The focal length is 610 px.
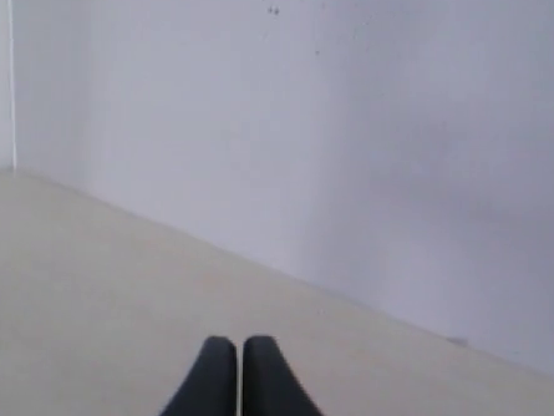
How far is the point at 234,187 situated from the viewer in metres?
0.79

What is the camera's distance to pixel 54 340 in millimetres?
606

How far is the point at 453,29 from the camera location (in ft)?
1.95

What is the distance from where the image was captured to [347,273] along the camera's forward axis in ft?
2.41

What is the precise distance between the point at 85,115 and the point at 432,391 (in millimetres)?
607

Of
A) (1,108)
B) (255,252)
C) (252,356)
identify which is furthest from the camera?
(1,108)

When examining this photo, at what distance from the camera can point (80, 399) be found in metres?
0.53

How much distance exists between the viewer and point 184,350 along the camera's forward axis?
61.7 cm

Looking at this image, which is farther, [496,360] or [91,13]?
[91,13]

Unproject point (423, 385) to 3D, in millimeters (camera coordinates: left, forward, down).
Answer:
(-143, 607, 173)

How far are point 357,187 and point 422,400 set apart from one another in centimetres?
23.6

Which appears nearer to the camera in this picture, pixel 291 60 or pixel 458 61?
pixel 458 61

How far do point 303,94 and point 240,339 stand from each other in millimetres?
281

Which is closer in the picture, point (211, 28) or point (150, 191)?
point (211, 28)

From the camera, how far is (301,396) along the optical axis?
9.2cm

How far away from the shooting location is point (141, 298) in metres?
0.71

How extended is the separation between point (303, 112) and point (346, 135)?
0.06 m

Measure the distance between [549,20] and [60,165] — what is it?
707 millimetres

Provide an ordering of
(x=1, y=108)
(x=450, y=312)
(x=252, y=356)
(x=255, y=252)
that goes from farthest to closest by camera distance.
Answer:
(x=1, y=108) → (x=255, y=252) → (x=450, y=312) → (x=252, y=356)

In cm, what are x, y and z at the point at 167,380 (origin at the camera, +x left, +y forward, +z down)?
(10.2, 56.7, 16.1)

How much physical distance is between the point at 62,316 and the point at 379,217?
0.36 meters

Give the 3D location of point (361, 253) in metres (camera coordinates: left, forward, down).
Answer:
(-0.098, 0.716, 0.053)

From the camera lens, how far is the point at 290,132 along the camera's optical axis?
2.361 ft
